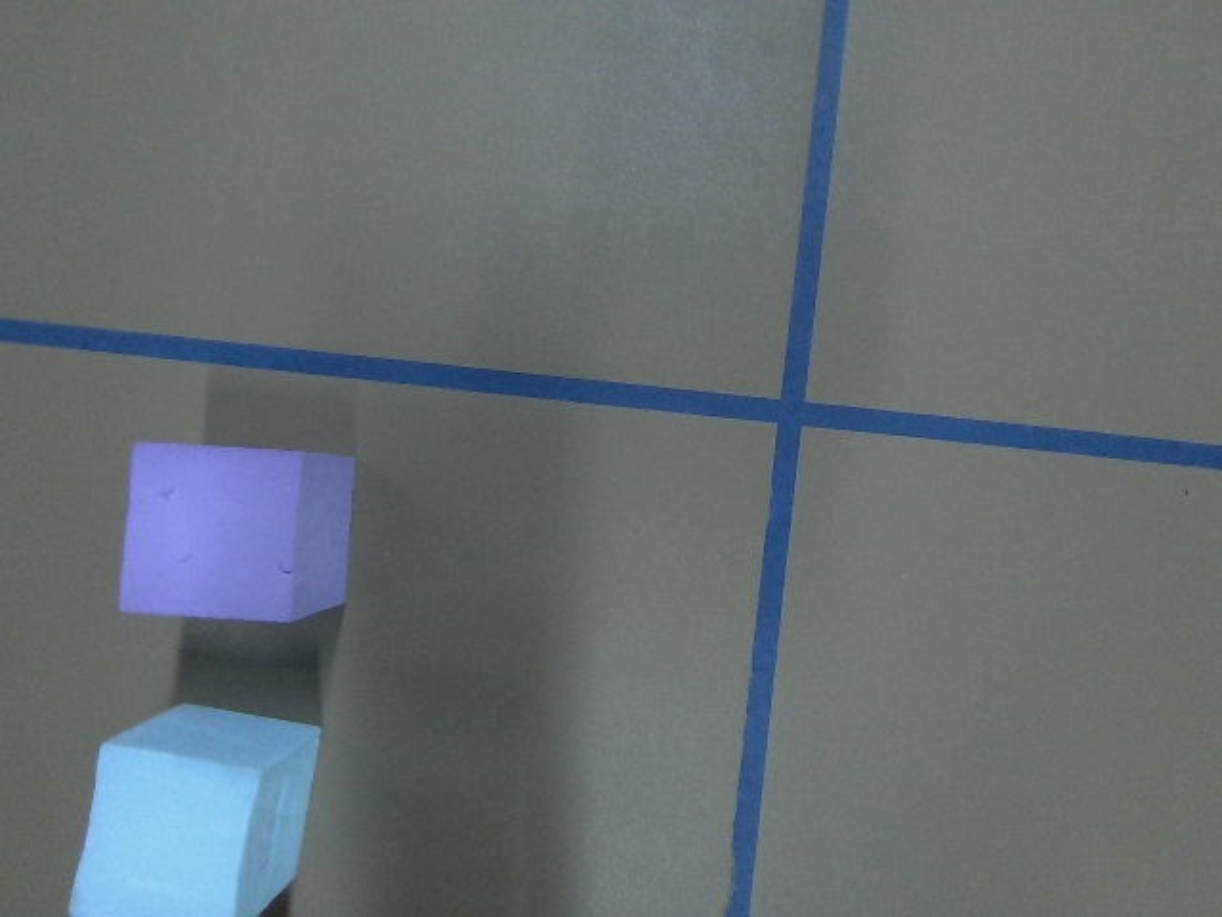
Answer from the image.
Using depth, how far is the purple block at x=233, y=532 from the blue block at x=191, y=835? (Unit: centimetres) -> ~9.9 cm
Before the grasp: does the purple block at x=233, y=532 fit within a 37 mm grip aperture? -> nope
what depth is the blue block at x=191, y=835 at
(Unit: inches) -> ~11.2 in
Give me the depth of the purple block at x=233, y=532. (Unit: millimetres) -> ~302 mm
